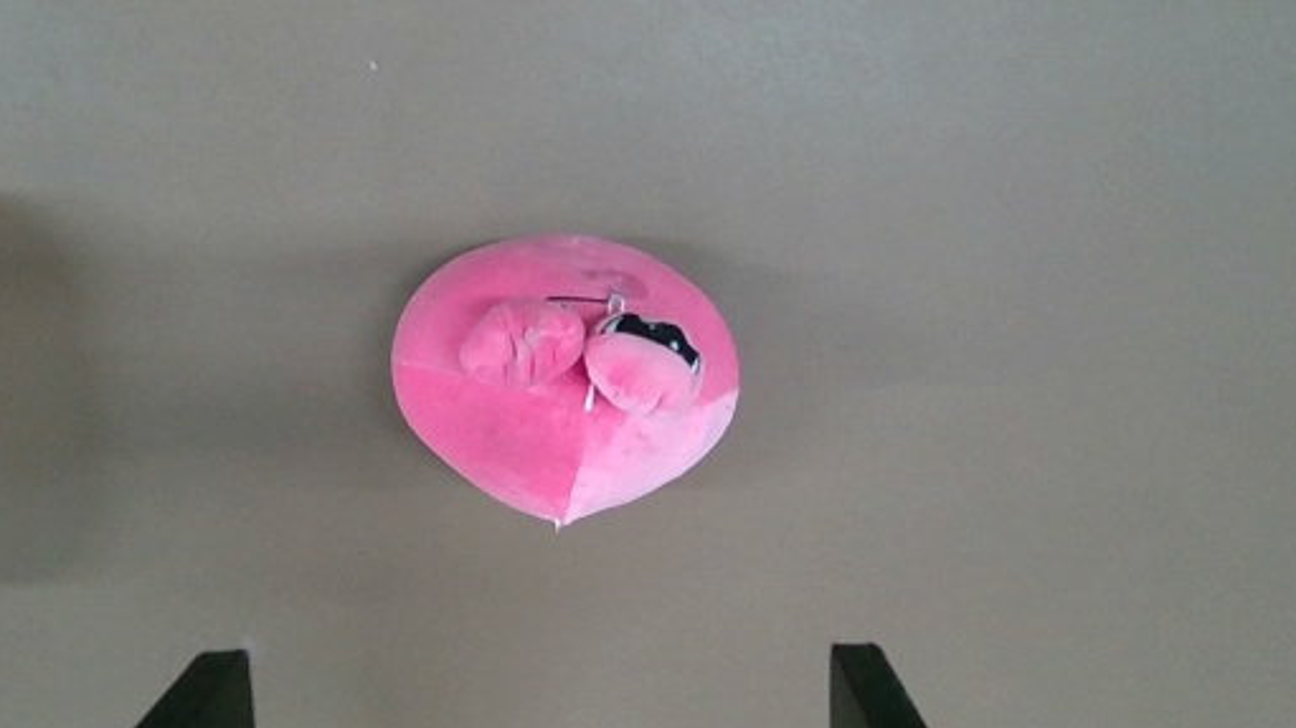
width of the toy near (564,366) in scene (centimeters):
18
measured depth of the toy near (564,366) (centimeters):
46
